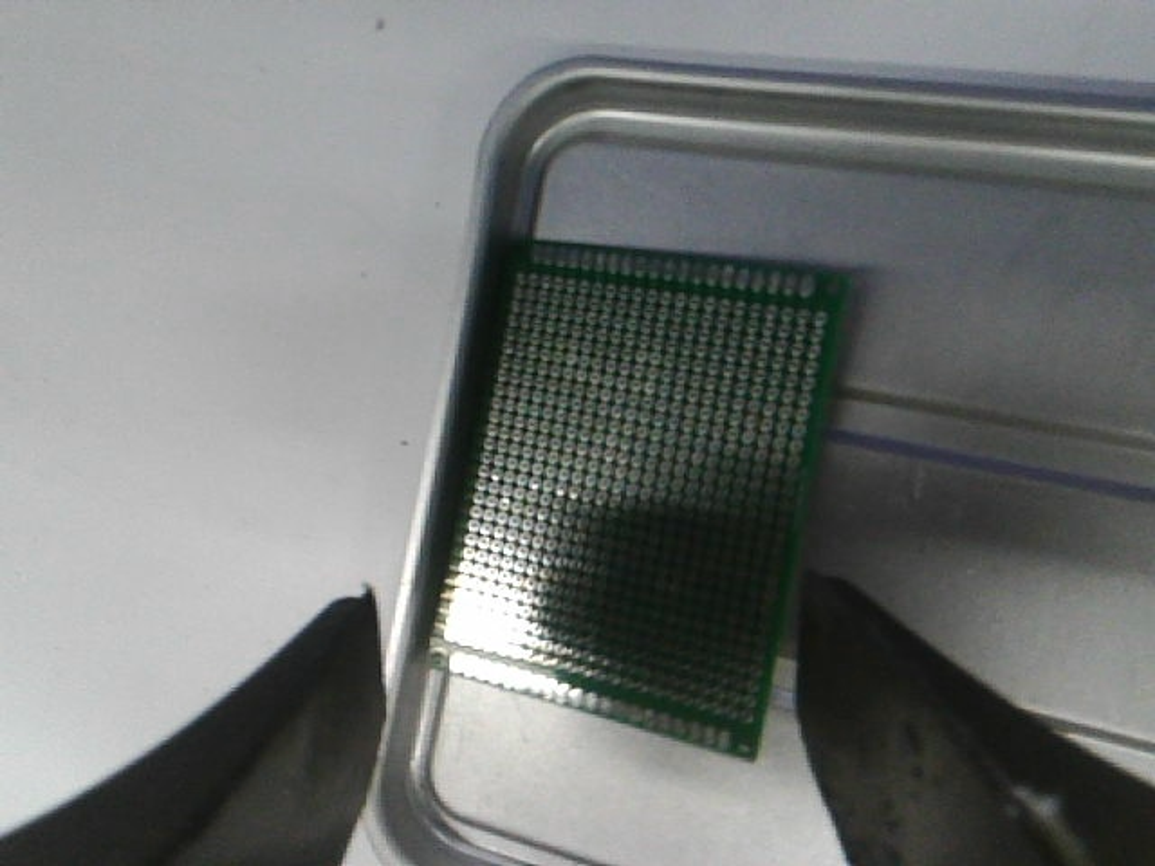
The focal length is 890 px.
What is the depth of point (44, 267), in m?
0.197
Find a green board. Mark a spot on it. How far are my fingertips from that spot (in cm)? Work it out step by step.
Where the fingertips would meet: at (594, 656), depth ≈ 11.7 cm
Green board: at (623, 560), depth ≈ 15.8 cm
Ahead = object depth - fingertip depth = 15.8 - 11.7 = 4.1 cm
Right of the fingertips ≈ 0.6 cm
Down from the fingertips ≈ -0.6 cm
Distance = √(ahead² + right² + down²) = √(4.1² + 0.6² + (-0.6)²) = 4.2 cm
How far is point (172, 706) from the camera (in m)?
0.185
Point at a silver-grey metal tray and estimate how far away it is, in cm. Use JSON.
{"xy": [984, 500], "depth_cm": 14.4}
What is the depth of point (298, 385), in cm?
18.0
